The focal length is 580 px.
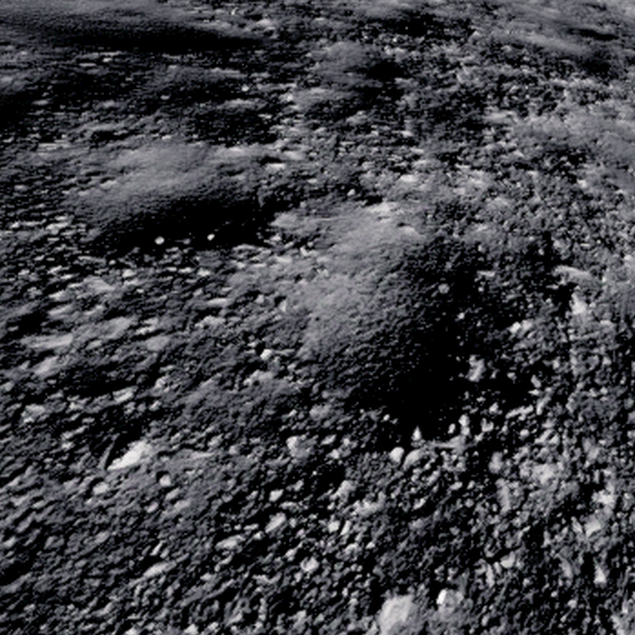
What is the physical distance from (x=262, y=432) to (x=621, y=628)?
1.01 m

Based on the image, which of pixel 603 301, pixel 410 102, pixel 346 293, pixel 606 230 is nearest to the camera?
pixel 346 293

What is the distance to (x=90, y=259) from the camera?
2067 mm

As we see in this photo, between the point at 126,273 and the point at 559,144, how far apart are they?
9.77 ft

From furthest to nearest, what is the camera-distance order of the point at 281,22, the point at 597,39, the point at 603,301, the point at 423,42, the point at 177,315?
the point at 597,39 > the point at 423,42 > the point at 281,22 > the point at 603,301 > the point at 177,315

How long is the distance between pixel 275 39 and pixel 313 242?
242 cm

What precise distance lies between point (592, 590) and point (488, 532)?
0.28 metres

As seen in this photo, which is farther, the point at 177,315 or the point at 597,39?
the point at 597,39

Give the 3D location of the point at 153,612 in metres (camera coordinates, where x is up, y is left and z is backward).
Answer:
(-0.59, 0.32, -1.30)

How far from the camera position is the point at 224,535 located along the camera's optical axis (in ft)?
4.70

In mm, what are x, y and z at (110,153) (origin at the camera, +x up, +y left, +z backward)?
(708, 859, -2576)

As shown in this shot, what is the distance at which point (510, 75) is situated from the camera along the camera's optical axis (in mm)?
4605

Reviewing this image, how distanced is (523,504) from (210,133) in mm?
2176

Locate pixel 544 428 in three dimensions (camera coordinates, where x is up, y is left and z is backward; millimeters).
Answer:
(-352, -736, -1817)

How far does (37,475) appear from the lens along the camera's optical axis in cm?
149

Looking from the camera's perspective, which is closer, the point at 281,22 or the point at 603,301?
the point at 603,301

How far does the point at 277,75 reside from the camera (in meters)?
3.55

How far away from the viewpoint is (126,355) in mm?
1784

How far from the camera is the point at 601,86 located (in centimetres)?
505

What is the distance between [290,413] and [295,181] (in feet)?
4.27

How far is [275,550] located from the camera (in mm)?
1419

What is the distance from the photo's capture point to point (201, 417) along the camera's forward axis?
166cm
